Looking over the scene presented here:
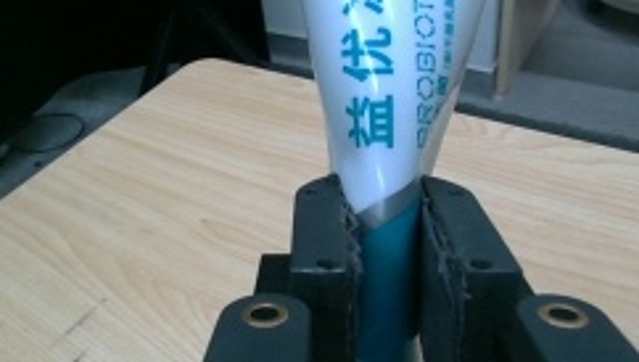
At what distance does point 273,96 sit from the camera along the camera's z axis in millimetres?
502

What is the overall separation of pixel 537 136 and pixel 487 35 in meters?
1.14

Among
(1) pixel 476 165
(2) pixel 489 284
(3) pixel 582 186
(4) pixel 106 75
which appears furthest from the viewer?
(4) pixel 106 75

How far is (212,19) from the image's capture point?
1.43 m

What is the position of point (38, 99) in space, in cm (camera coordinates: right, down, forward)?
(-70.3, -20.5, 144.7)

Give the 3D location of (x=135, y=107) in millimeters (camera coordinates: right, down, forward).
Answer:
(-163, -66, 513)

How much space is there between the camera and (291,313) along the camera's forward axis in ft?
0.23

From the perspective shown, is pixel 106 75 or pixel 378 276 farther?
pixel 106 75

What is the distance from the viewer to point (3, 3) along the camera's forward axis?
128.7 cm

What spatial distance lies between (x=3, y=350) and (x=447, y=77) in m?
0.33

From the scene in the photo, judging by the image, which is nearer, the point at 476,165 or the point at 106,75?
the point at 476,165

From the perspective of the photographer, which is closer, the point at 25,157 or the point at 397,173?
the point at 397,173

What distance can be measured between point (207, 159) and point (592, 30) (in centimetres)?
166.4

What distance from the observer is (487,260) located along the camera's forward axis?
0.07 meters

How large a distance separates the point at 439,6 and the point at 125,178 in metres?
0.39

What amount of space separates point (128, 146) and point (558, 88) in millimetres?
1354

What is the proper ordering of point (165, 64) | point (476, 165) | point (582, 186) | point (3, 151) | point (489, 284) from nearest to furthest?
1. point (489, 284)
2. point (582, 186)
3. point (476, 165)
4. point (165, 64)
5. point (3, 151)

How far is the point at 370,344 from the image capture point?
0.299 ft

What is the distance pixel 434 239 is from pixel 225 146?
1.245 feet

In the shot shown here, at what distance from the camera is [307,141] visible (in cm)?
44.5

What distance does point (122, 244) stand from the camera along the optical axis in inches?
15.00

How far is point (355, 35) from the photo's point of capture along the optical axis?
0.277ft

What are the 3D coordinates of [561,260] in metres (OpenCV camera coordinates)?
(0.140, 0.046, 0.330)
